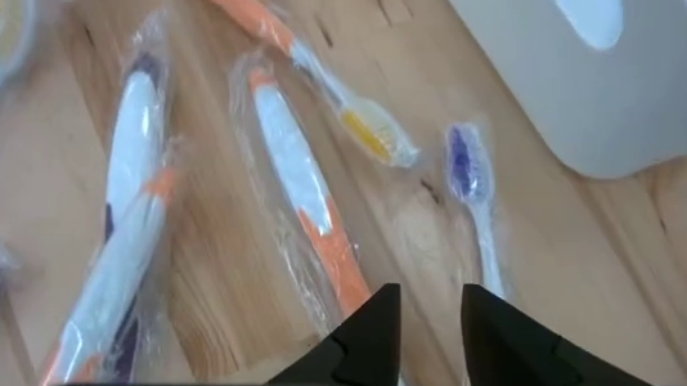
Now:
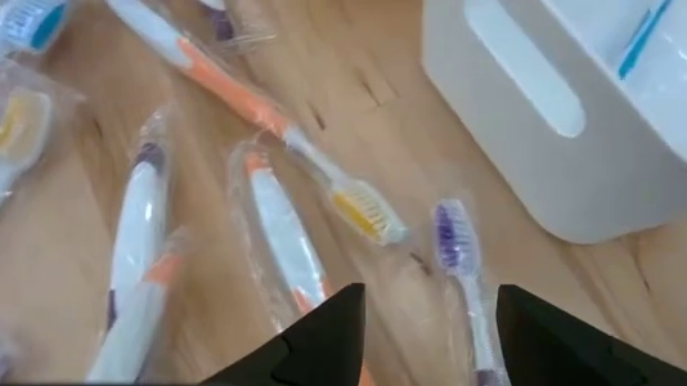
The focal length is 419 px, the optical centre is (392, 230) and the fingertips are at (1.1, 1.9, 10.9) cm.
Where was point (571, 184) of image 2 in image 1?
[596, 106]
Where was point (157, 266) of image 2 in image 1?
[155, 180]
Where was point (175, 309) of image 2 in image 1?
[174, 226]
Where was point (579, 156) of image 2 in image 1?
[609, 71]
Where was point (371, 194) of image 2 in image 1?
[381, 115]
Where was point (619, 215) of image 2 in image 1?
[643, 144]
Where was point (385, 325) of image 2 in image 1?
[392, 255]
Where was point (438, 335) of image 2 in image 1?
[446, 266]
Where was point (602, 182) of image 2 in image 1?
[632, 100]
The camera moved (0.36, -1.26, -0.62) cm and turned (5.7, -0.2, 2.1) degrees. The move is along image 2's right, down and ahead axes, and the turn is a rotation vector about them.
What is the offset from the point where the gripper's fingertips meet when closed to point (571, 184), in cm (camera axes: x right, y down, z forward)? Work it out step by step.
In image 1: (596, 106)
Lens distortion: small
Corrected for the turn = (596, 106) rotated by (-5.7, 0.2, -2.1) degrees = (589, 143)
Parallax in y = 143 − 184 = -41 px
Pixels from centre = 143 − 230 = -87 px
Depth = (focal length × move down − pixels from centre × move ahead) ÷ parallax = (419 × (-1.26) − (-87) × (-0.62)) ÷ (-41) = (-527.94 − 53.94) ÷ (-41) = -581.88 ÷ (-41) = 14.2 cm
Right of the camera = (x − centre x) × depth ÷ focal length = (571 − 392) × 14.2 ÷ 419 = 6.1 cm
Down from the camera = (y − centre y) × depth ÷ focal length = (184 − 230) × 14.2 ÷ 419 = -1.6 cm
Offset = (right, down, depth) − fingertips = (6.1, -1.6, 14.2) − (1.1, 1.9, 10.9) = (5.0, -3.5, 3.3) cm
Would the fingertips close on that exact spot? no
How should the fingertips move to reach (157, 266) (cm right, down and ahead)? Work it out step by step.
In image 1: (155, 180)
Lens distortion: small
Corrected for the turn = (155, 180) rotated by (-5.7, 0.2, -2.1) degrees = (157, 231)
Parallax in y = 231 − 266 = -35 px
Pixels from centre = 231 − 230 = 1 px
Depth = (focal length × move down − pixels from centre × move ahead) ÷ parallax = (419 × (-1.26) − 1 × (-0.62)) ÷ (-35) = (-527.94 − (-0.62)) ÷ (-35) = -527.32 ÷ (-35) = 15.1 cm
Right of the camera = (x − centre x) × depth ÷ focal length = (157 − 392) × 15.1 ÷ 419 = -8.5 cm
Down from the camera = (y − centre y) × depth ÷ focal length = (266 − 230) × 15.1 ÷ 419 = 1.3 cm
Offset = (right, down, depth) − fingertips = (-8.5, 1.3, 15.1) − (1.1, 1.9, 10.9) = (-9.6, -0.6, 4.2) cm
Would the fingertips close on that exact spot? no
